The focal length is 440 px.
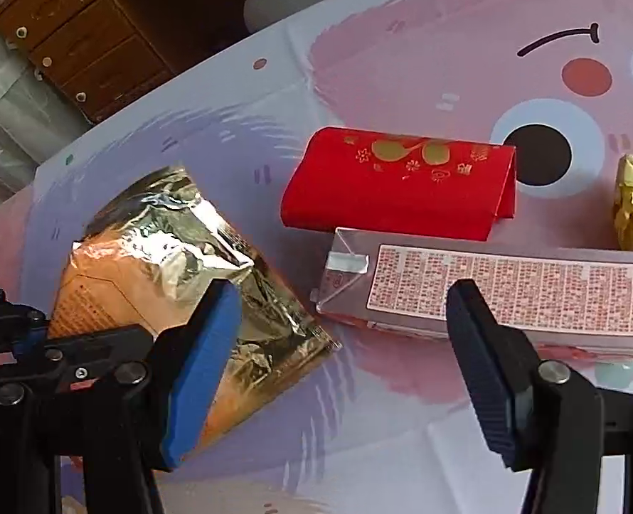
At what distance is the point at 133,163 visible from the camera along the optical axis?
33.7 centimetres

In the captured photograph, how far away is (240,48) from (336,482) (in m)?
0.339

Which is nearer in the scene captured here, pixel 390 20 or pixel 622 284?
pixel 622 284

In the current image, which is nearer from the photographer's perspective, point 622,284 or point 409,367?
point 622,284

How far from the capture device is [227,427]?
0.657ft

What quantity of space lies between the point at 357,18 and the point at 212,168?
0.540 ft

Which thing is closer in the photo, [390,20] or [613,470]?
[613,470]

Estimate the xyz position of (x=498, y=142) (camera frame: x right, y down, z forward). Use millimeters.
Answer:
(100, -61, 219)

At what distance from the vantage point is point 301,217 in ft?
0.626

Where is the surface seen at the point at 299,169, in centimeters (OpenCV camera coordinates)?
(-0.8, -3.9, 19.3)

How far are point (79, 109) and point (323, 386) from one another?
1529 millimetres

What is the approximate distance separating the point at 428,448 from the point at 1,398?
16.5cm

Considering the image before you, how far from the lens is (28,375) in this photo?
0.423 ft

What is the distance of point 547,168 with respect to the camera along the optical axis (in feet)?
0.664

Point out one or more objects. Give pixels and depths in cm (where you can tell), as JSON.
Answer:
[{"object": "red packet", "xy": [398, 184], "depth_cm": 17.1}, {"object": "pink carton", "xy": [498, 297]}]

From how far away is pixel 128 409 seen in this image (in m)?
0.074

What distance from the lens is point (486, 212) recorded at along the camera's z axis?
0.503 ft

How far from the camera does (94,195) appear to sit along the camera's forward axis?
13.48 inches
